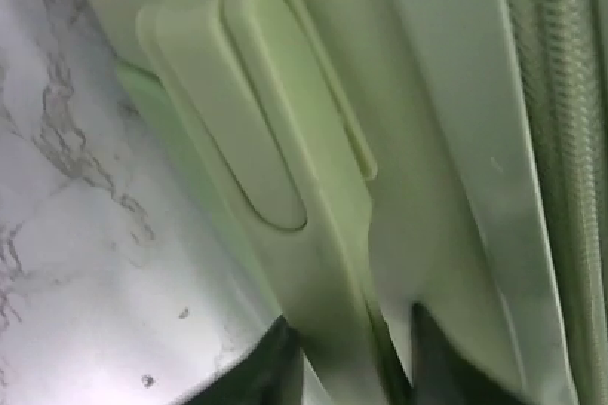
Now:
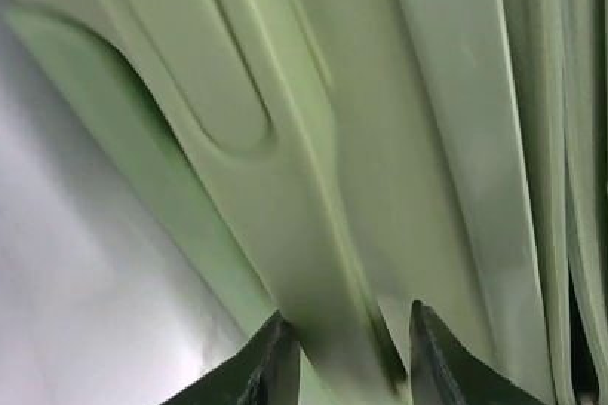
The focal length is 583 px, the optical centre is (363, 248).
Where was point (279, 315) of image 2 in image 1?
on the gripper
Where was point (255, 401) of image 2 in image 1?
on the gripper
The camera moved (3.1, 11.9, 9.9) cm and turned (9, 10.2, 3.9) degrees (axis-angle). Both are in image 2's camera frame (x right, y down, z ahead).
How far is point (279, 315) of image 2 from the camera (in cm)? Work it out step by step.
Match in image 1: it moves with the camera, so can't triangulate
Depth ~ 13.4 cm
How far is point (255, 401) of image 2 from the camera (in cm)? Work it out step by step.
Match in image 1: it moves with the camera, so can't triangulate
Depth ~ 9.1 cm
